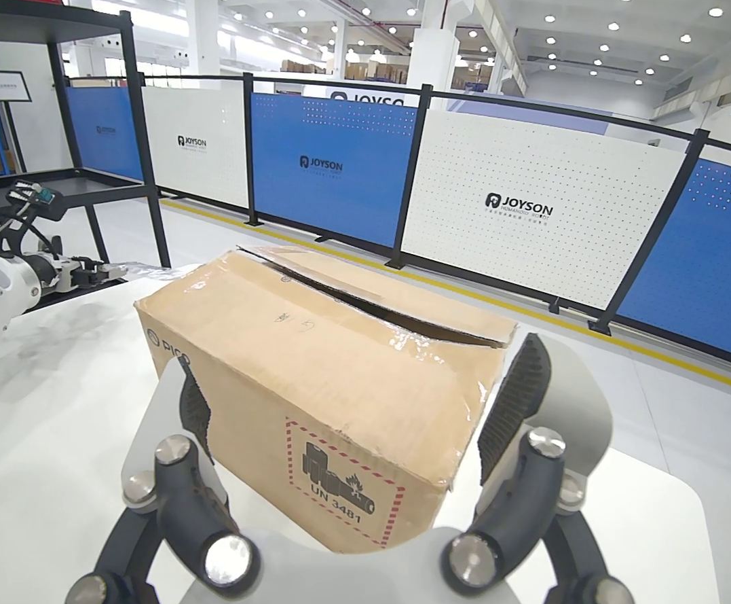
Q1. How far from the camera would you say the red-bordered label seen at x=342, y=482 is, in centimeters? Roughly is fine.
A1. Looks like 22 cm.

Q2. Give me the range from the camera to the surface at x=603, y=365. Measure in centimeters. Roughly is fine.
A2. Around 171 cm.

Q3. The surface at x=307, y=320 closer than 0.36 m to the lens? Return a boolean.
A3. True

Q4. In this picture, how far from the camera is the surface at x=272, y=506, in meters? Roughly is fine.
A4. 0.32 m, roughly.

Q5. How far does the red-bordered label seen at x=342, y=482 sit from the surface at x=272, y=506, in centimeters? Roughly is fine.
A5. roughly 14 cm

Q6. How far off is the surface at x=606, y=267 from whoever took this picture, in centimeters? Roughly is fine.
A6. 201 cm, roughly.

